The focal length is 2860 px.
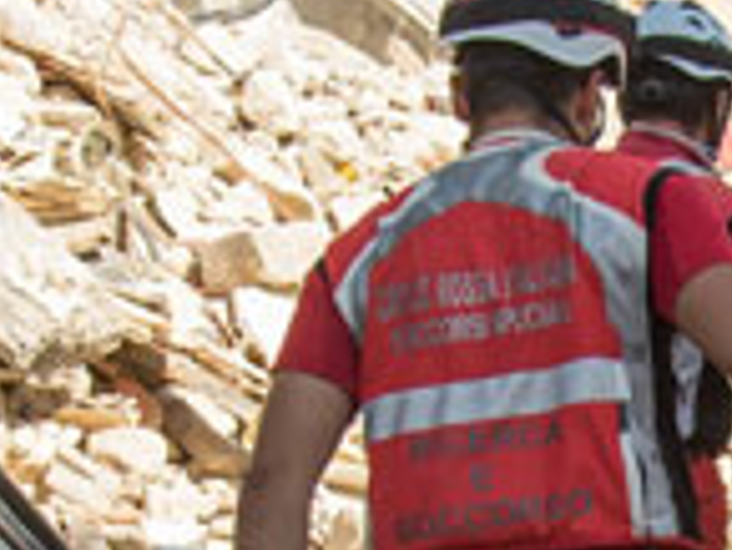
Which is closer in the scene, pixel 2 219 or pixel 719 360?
pixel 719 360

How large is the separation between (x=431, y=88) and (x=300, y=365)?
16.4m

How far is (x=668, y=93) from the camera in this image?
5381 mm

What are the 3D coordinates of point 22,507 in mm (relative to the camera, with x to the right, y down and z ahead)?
(-953, 646, 7952)

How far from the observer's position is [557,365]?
398 cm

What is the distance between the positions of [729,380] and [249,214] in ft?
31.8

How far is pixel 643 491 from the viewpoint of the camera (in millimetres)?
3974

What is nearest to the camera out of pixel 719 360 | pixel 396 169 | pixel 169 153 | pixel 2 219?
pixel 719 360

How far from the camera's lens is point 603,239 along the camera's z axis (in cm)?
400

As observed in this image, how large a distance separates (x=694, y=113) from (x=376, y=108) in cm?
1280

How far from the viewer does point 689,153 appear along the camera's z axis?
17.5ft

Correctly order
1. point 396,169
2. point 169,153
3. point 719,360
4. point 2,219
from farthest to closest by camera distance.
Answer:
point 396,169
point 169,153
point 2,219
point 719,360

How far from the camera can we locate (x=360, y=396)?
4241mm

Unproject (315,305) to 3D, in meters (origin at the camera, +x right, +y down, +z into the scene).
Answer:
(-0.08, 0.05, 4.28)

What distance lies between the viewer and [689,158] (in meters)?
5.34

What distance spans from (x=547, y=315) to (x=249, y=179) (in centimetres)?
1040

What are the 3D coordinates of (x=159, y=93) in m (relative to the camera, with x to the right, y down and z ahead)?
(-1.03, -0.91, 14.33)

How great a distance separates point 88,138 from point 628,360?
9268mm

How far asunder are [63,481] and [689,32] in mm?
5653

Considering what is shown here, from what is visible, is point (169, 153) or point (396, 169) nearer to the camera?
point (169, 153)

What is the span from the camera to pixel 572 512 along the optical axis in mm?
3929

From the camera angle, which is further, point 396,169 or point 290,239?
point 396,169

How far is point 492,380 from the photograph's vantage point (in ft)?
13.2
